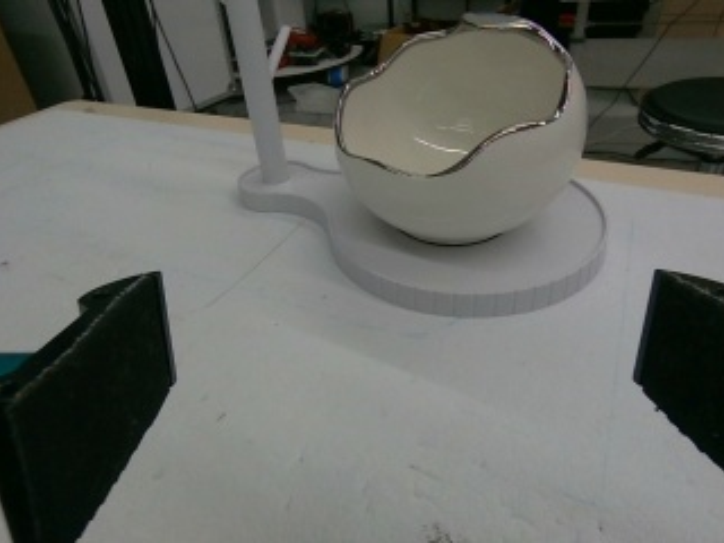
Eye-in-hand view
<question>Work out how far the egg-shaped bowl at 460,127 is from the camera's viewpoint. Use centimeters.</question>
<answer>30.4cm.</answer>
<question>whether the point at 23,23 is farther from the viewer than the point at 602,152
(yes/no)</question>
<answer>No.</answer>
<question>camera to the point at 254,80 distance pls
Use centimeters.</question>
<answer>31.9cm.</answer>
<question>How far back from the lens is the point at 609,202, in centimeters?</question>
<answer>33.1cm.</answer>
